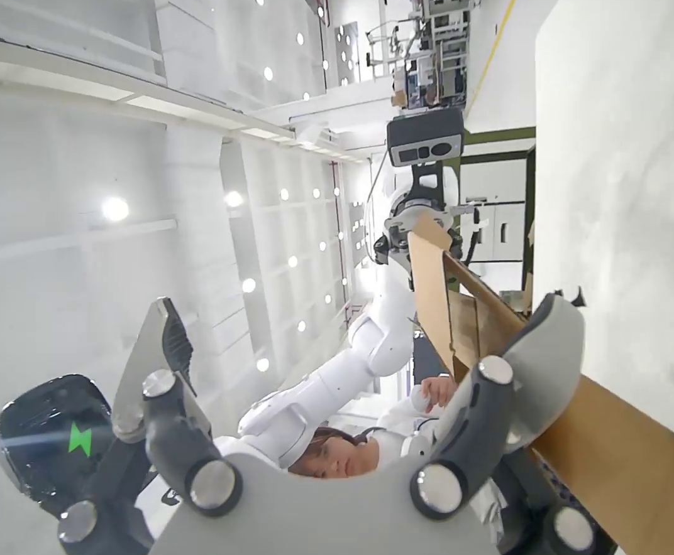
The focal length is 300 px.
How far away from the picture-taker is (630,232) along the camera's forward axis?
0.28 meters

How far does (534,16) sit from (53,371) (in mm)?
4800

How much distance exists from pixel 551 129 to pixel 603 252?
24.3cm

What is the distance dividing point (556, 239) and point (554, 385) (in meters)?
0.49

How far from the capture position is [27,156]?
2.61 metres

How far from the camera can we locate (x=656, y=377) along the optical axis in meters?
0.25

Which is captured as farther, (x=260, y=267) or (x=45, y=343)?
(x=260, y=267)

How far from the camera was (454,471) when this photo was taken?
59 millimetres

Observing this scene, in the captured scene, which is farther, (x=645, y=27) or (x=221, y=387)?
(x=221, y=387)

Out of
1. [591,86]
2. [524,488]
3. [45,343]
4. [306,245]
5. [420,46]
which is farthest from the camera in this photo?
[306,245]

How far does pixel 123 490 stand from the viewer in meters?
0.07

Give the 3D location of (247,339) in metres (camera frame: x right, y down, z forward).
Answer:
(-1.395, 0.943, 4.669)

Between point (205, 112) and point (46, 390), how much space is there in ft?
13.37

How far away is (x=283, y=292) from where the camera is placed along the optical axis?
5.31 meters

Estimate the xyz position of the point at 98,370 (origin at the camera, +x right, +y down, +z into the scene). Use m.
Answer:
(-2.491, 0.964, 3.050)

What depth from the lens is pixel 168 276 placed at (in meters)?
3.81

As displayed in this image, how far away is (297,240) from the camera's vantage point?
5747mm

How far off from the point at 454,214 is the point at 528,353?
28.2 centimetres

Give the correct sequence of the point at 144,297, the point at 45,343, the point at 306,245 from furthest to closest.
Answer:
the point at 306,245 → the point at 144,297 → the point at 45,343

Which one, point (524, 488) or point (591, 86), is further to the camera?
point (591, 86)

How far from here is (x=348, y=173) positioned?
6.69m

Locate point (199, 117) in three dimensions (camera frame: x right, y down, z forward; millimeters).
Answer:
(-1778, -2081, 3805)

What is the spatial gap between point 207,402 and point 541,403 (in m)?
4.72
